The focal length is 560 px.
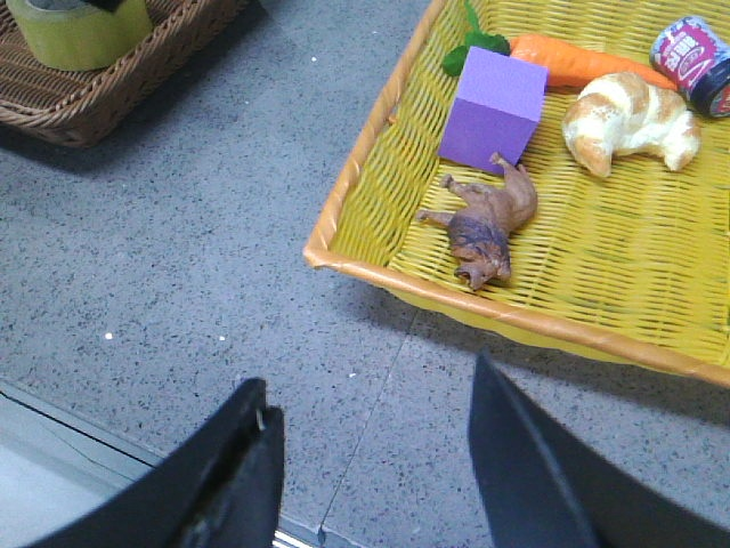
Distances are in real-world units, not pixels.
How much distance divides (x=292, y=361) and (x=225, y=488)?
0.909 feet

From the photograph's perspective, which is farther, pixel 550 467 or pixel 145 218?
pixel 145 218

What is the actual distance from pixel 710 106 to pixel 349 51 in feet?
1.03

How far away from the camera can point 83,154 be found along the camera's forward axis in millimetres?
464

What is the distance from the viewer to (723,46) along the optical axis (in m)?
0.44

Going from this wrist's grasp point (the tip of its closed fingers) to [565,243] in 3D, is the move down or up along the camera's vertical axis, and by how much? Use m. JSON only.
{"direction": "up", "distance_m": 0.044}

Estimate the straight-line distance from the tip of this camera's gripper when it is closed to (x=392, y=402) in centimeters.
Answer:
22.7

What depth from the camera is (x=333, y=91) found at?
1.672ft

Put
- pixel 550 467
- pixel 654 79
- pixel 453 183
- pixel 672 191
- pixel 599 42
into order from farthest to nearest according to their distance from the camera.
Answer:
pixel 599 42, pixel 654 79, pixel 672 191, pixel 453 183, pixel 550 467

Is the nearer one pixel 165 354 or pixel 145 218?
pixel 165 354

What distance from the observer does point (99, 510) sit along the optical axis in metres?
0.07

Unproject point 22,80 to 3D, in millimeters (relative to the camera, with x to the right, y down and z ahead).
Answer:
(-302, -160, 505)

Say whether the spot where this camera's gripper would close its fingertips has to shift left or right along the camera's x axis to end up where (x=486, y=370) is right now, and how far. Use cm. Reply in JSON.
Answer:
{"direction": "right", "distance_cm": 2.2}

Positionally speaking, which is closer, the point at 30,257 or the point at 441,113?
the point at 30,257

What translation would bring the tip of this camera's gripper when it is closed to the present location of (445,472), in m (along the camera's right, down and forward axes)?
(0.043, 0.085, 0.196)

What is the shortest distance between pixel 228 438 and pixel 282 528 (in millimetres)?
247

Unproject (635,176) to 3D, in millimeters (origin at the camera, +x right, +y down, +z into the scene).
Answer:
(210, -64, 433)

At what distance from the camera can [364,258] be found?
35.1cm

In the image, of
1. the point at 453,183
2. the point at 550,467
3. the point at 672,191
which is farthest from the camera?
the point at 672,191

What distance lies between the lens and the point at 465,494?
306mm

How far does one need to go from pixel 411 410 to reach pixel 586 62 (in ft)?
1.04

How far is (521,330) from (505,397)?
205 millimetres

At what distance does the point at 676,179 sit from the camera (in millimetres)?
430

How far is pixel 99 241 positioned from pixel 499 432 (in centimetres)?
38.6

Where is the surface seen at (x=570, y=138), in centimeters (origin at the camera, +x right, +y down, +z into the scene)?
(15.7, -9.1, 42.4)

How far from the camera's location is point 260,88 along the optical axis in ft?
1.68

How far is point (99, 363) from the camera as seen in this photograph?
0.35 metres
